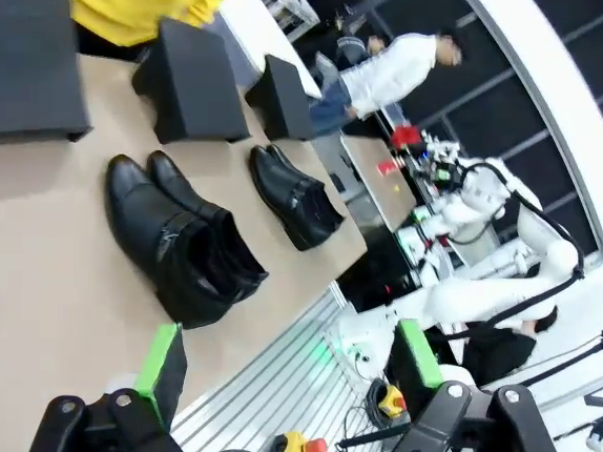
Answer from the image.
- pixel 506,234 depth estimate: 383cm.
- depth difference (pixel 392,35 farther than pixel 12,237): 345cm.
- distance camera to pixel 391,166: 244cm.
- range to pixel 538,446: 7cm.
- measured depth of pixel 503,98: 351cm.
- sensor-to-pixel 505,104 distance: 353cm.
- 3D dist pixel 391,166 to pixel 538,446: 246cm.
- dist pixel 506,234 to pixel 505,104: 142cm.
